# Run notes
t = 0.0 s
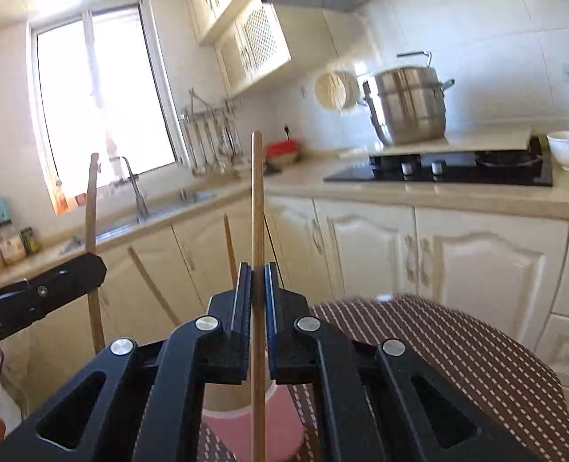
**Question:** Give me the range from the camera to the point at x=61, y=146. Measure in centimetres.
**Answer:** 121.5 cm

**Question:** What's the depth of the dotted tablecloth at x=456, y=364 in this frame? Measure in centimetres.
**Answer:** 24.6 cm

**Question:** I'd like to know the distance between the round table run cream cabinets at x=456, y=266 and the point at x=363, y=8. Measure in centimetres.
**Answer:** 117.2 cm

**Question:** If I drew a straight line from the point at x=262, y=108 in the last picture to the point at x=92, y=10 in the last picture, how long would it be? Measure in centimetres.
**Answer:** 153.3 cm

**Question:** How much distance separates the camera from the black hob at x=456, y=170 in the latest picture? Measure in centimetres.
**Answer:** 63.5 cm

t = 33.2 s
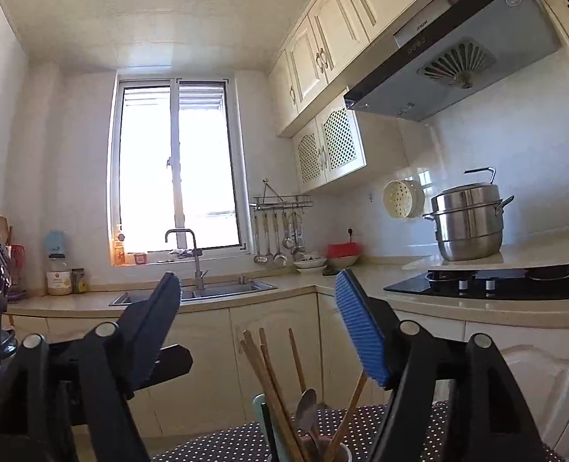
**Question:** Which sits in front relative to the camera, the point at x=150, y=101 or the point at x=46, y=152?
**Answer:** the point at x=46, y=152

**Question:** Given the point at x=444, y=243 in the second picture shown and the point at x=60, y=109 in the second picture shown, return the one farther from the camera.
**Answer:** the point at x=60, y=109 in the second picture shown

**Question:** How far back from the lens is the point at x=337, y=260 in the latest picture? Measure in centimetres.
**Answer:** 173.7 cm

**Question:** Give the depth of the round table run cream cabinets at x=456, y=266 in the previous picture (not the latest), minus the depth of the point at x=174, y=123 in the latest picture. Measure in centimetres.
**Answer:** -114.1 cm

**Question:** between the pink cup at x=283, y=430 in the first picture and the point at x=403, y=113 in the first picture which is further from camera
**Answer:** the point at x=403, y=113 in the first picture

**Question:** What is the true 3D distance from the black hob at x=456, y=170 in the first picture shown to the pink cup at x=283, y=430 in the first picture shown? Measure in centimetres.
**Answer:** 72.8 cm

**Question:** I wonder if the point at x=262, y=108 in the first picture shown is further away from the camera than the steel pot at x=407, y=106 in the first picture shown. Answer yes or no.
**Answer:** yes

